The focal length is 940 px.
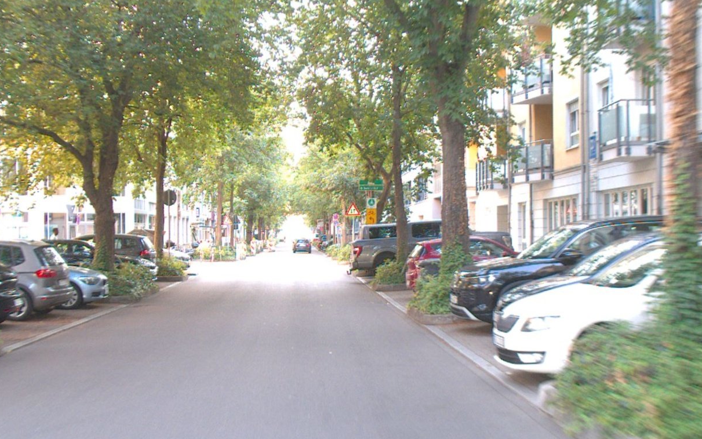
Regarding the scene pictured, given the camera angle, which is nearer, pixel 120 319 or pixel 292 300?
pixel 120 319

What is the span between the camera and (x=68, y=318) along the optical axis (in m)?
19.2

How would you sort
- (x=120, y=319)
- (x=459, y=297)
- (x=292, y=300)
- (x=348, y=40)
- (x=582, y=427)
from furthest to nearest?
(x=348, y=40), (x=292, y=300), (x=120, y=319), (x=459, y=297), (x=582, y=427)

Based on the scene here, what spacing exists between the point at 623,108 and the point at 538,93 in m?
10.4

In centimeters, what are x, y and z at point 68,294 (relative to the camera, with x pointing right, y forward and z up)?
(-590, 1931, -149)

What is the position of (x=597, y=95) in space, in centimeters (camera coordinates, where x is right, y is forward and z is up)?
(740, 2845, 354)

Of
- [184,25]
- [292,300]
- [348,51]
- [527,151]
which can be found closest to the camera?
[184,25]

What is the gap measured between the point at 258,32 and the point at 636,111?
9.57 meters

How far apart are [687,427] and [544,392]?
3.11 metres

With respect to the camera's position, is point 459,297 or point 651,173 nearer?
point 459,297

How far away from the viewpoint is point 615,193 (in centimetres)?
2922

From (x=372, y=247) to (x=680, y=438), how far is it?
26707 mm

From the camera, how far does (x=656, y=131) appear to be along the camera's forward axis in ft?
77.5

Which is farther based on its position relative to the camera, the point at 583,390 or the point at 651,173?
the point at 651,173

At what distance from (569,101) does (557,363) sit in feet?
74.9

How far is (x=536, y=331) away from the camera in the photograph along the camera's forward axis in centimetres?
984

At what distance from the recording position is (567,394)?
321 inches

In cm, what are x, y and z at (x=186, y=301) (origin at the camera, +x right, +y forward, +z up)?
(-424, 2403, -201)

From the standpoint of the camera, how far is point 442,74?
18.1m

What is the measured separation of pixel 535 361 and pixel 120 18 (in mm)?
12466

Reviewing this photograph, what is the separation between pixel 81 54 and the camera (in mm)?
19277

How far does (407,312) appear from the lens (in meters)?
20.1

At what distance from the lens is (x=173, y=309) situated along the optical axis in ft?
68.7
